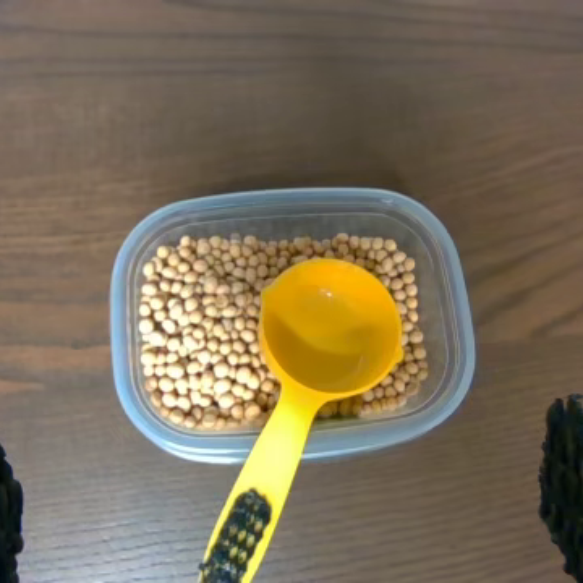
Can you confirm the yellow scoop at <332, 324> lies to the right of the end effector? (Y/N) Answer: Y
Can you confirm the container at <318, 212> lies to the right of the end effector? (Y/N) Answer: Y
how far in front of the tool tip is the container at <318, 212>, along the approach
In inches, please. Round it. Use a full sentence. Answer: Measured along the approach axis, the fingertips are short of the container at <318, 212> by 7 inches.
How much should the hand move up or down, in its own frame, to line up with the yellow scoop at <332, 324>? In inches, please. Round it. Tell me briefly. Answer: It's 2 inches down in the gripper's frame.
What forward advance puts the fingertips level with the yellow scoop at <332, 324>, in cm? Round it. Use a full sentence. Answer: Projected onto the approach axis, the distance from the fingertips to the yellow scoop at <332, 324> comes to 15 centimetres.
